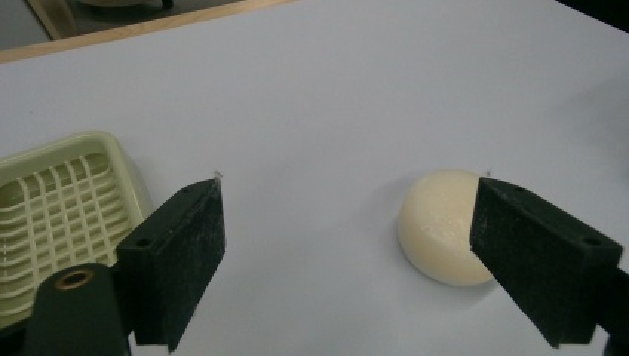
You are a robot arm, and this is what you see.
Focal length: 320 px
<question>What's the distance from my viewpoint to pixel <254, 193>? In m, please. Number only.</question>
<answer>0.222</answer>
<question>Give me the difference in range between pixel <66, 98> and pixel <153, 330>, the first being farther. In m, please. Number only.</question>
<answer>0.210</answer>
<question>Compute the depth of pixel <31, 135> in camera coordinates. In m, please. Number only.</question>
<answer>0.250</answer>
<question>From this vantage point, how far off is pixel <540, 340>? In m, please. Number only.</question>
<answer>0.169</answer>
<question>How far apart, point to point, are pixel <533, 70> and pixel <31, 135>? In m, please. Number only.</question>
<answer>0.453</answer>
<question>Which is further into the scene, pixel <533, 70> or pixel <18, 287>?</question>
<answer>pixel <533, 70></answer>
